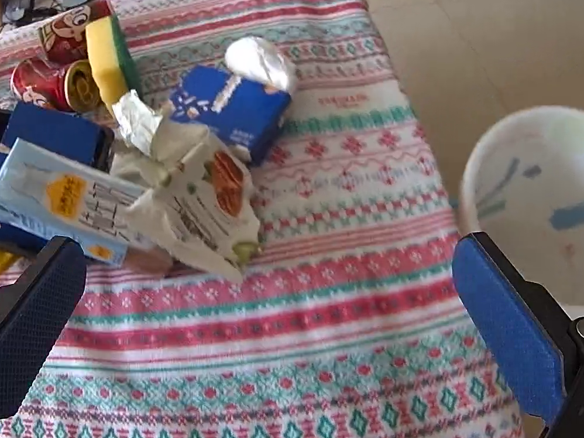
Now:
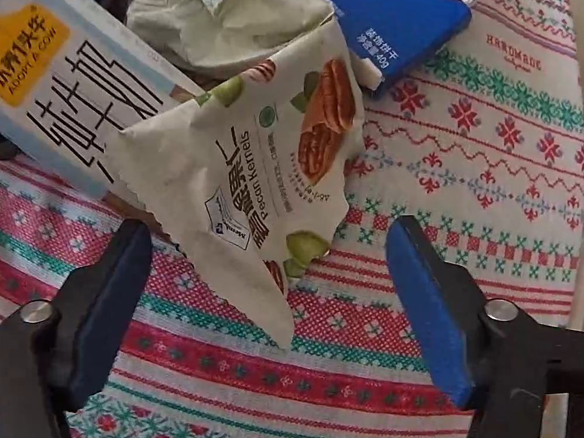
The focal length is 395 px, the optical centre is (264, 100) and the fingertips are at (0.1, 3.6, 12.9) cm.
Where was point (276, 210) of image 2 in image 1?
[218, 235]
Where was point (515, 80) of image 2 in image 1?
[347, 114]
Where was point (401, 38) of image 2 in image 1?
[254, 126]
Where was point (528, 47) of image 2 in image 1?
[352, 91]
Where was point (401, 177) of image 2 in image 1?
[287, 196]
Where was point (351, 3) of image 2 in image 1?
[220, 121]
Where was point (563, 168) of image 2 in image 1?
[404, 146]
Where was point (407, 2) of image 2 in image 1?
[251, 106]
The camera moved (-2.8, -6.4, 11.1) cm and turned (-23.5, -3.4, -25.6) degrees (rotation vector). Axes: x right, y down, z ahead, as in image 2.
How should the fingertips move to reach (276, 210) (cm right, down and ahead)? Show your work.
In image 1: (218, 235)
Lens distortion: small
Corrected for the turn = (218, 235) rotated by (23.5, 3.4, 25.6) degrees = (226, 47)
Shift in y = 47 - 210 = -163 px
Pixels from centre = 47 - 100 = -53 px
Depth = (focal length · move down - pixels from centre · move ahead) / shift = (395 · (-6.4) - (-53) · 11.1) / (-163) = (-2528 - (-588.3)) / (-163) = -1939.7 / (-163) = 11.9 cm
Right of the camera = (x - centre x) · depth / focal length = (276 - 264) · 11.9 / 395 = 0.4 cm
Down from the camera = (y - centre y) · depth / focal length = (210 - 100) · 11.9 / 395 = 3.3 cm
From the fingertips = (right, down, depth) - fingertips = (0.4, 3.3, 11.9) - (0.1, 3.6, 12.9) = (0.3, -0.3, -1.0) cm
Between the fingers? yes
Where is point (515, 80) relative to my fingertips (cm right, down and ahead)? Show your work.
In image 1: (347, 114)
Lens distortion: too large to triangulate
Depth by eye ≈ 16.3 cm
Right of the camera ≈ 12.1 cm
Down from the camera ≈ -1.0 cm
From the fingertips = (right, down, depth) - fingertips = (12.1, -1.0, 16.3) - (0.1, 3.6, 12.9) = (12.0, -4.6, 3.4) cm
Between the fingers? no
